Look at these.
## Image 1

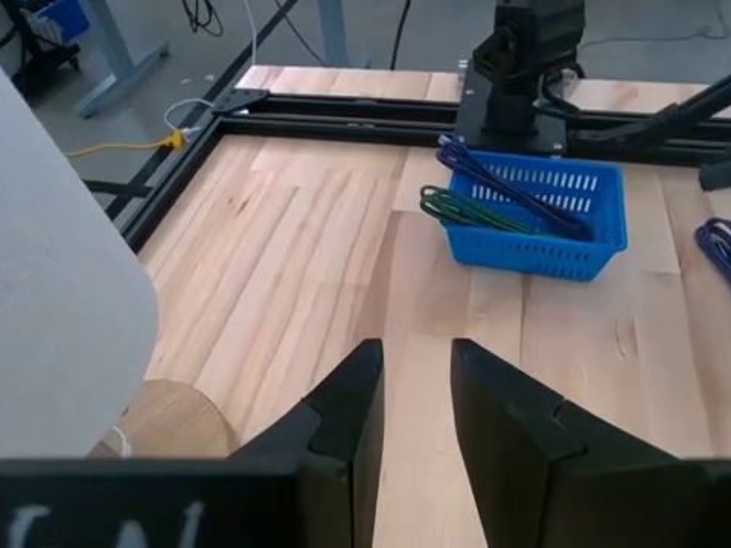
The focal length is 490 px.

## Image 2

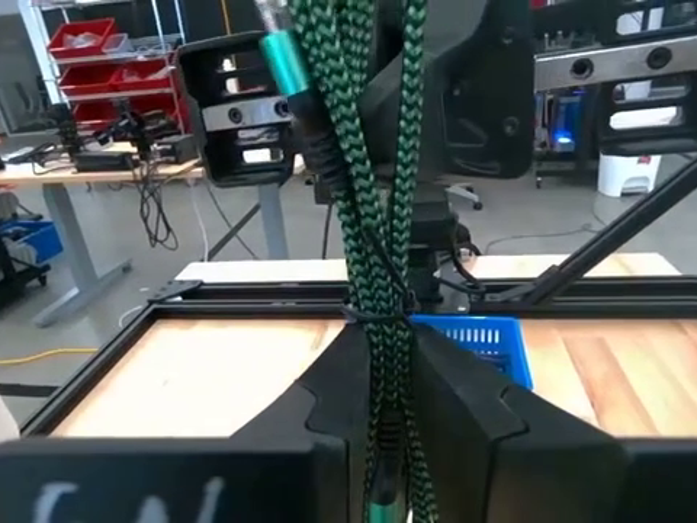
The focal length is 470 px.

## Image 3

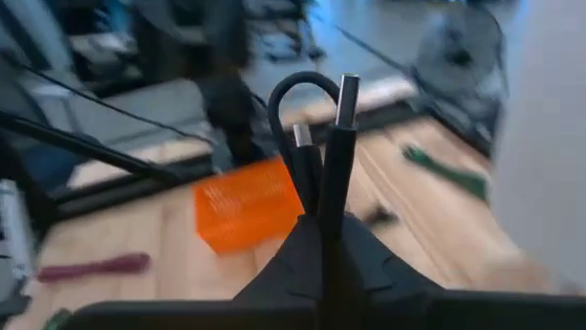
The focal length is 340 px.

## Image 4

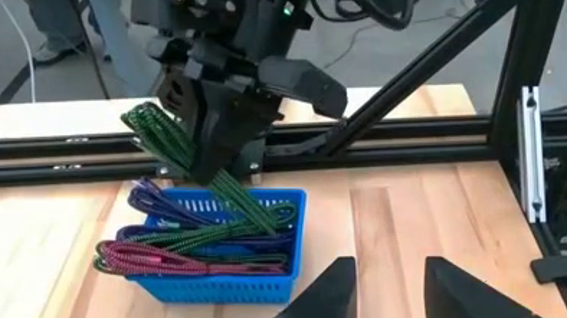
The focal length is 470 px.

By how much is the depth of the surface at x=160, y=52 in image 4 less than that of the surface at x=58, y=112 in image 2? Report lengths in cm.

185.3 cm

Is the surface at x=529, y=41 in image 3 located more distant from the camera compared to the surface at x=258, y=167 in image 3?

No

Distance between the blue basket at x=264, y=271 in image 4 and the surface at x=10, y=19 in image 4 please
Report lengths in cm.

324.5 cm

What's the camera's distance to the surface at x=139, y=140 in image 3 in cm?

261.0 cm

